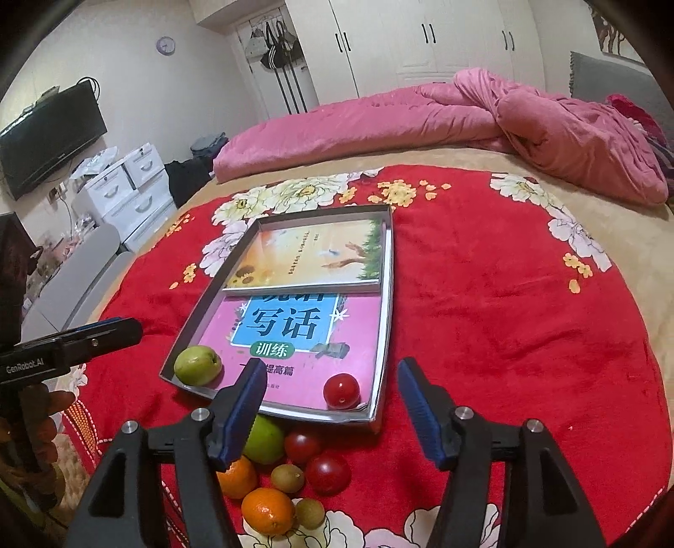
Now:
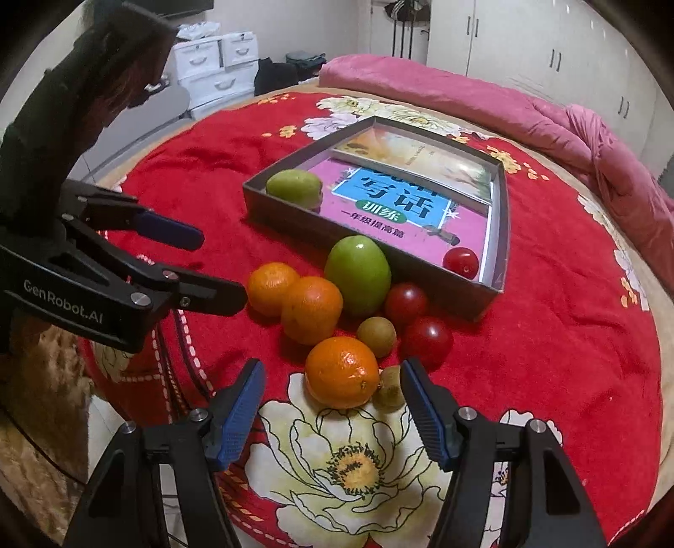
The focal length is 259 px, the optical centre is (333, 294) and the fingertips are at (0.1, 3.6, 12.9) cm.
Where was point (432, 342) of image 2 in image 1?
[326, 477]
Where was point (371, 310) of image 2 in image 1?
[276, 460]
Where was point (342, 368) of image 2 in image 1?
[259, 517]
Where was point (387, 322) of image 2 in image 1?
[289, 468]
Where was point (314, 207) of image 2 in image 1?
[217, 374]
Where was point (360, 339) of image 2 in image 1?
[272, 485]
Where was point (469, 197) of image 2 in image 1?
[353, 285]
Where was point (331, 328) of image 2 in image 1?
[248, 486]
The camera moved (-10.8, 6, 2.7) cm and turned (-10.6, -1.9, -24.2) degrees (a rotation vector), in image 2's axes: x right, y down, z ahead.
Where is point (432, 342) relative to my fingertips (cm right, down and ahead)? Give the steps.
Match in image 1: (326, 477)
Lens distortion: too large to triangulate
Depth by eye ≈ 14.6 cm
Right of the camera ≈ 6.0 cm
Down from the camera ≈ 2.9 cm
From the fingertips = (right, down, depth) − fingertips = (6.0, 2.9, 14.6) − (0.1, 3.6, 12.9) = (5.9, -0.7, 1.7) cm
Between the fingers? no
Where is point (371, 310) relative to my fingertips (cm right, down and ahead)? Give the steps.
Match in image 1: (276, 460)
Lens distortion: too large to triangulate
Depth by eye ≈ 16.6 cm
Right of the camera = (x − centre x) × depth ÷ focal length = (371 − 333) × 16.6 ÷ 259 = 2.4 cm
Down from the camera = (y − centre y) × depth ÷ focal length = (310 − 294) × 16.6 ÷ 259 = 1.0 cm
From the fingertips = (right, down, depth) − fingertips = (2.4, 1.0, 16.6) − (0.1, 3.6, 12.9) = (2.3, -2.6, 3.7) cm
Between the fingers? no
